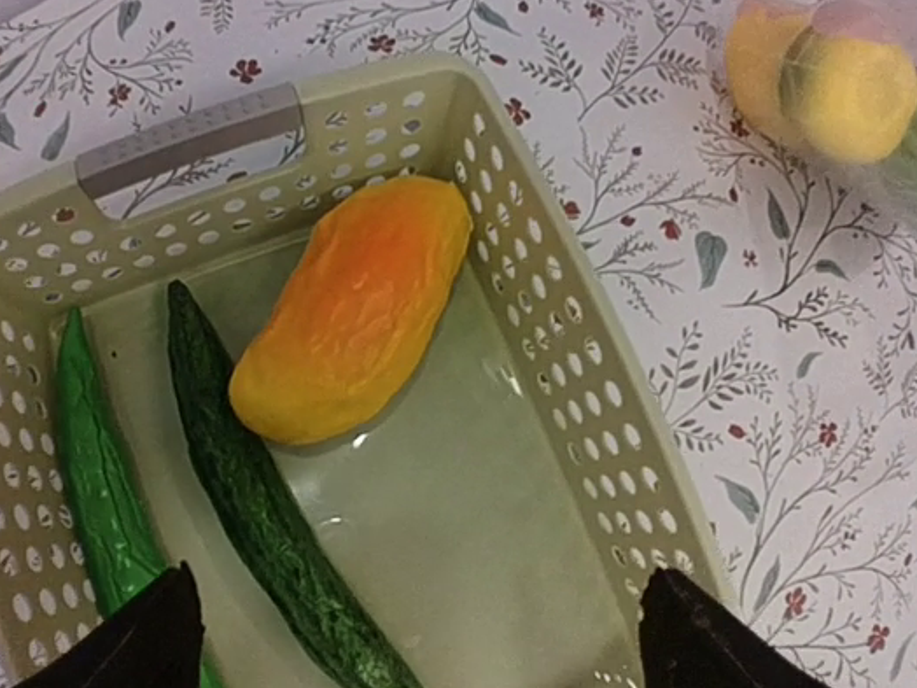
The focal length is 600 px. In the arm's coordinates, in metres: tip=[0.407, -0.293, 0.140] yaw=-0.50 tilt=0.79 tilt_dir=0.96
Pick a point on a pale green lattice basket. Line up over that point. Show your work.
Pale green lattice basket: pixel (566, 347)
Going straight down, the gripper lands at: (384, 550)
Gap right in the image ≈ 0.059 m
Gap up in the image ≈ 0.070 m
Image right, in the arm's axes = (cos(yaw), sin(yaw)) = (cos(-0.50), sin(-0.50)) = (0.878, -0.479)
Image up, in the arm's axes = (-sin(yaw), cos(yaw)) = (0.479, 0.878)
Move = gap right × image right + gap up × image up = 0.059 × (0.878, -0.479) + 0.070 × (0.479, 0.878) = (0.085, 0.033) m
New position = tip + move = (0.407, -0.293) + (0.085, 0.033) = (0.492, -0.260) m
Length of the move = √(0.085² + 0.033²) = 0.091 m
Already lined up (within 0.02 m)? 0.091 ≥ 0.02, so no
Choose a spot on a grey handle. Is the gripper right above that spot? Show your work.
Grey handle: pixel (189, 142)
Going straight down, the gripper lands at: (384, 550)
Gap right in the image ≈ -0.070 m
Gap up in the image ≈ 0.127 m
Image right, in the arm's axes = (cos(yaw), sin(yaw)) = (cos(-0.50), sin(-0.50)) = (0.878, -0.479)
Image up, in the arm's axes = (-sin(yaw), cos(yaw)) = (0.479, 0.878)
Move = gap right × image right + gap up × image up = -0.070 × (0.878, -0.479) + 0.127 × (0.479, 0.878) = (-0.001, 0.145) m
New position = tip + move = (0.407, -0.293) + (-0.001, 0.145) = (0.406, -0.148) m
Length of the move = √((-0.001)² + 0.145²) = 0.145 m
Lined up (within 0.02 m)? 0.145 ≥ 0.02, so no
